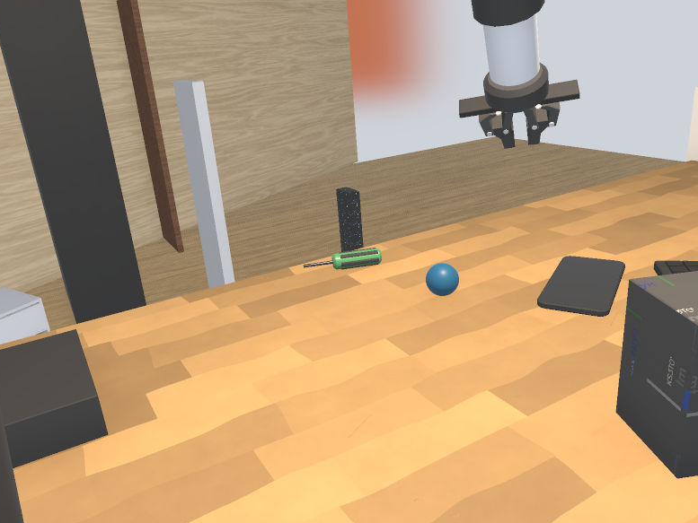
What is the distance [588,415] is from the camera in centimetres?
47.7

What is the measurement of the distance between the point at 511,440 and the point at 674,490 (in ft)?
0.365

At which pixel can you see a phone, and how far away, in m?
(582, 286), 0.690 m

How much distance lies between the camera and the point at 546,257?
2.650ft

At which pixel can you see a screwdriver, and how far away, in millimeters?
[353,259], 812 millimeters

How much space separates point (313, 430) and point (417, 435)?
85mm

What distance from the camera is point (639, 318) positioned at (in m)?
0.429

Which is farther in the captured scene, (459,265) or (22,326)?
(22,326)

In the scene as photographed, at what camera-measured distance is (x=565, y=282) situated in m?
0.705

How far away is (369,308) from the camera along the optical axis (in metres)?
0.698

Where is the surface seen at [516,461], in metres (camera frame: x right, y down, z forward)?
(0.124, 0.147, 0.434)

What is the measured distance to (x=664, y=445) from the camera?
1.363ft

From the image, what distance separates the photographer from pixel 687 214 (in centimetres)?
92.9

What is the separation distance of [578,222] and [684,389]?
1.917 ft

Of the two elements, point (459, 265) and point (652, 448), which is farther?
point (459, 265)

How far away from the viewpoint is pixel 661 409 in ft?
1.358

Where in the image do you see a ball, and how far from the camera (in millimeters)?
[442,279], 692 millimeters

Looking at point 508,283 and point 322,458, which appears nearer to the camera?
point 322,458

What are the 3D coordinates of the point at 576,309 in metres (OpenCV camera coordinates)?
(0.248, 0.053, 0.643)

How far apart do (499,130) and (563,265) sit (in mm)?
271
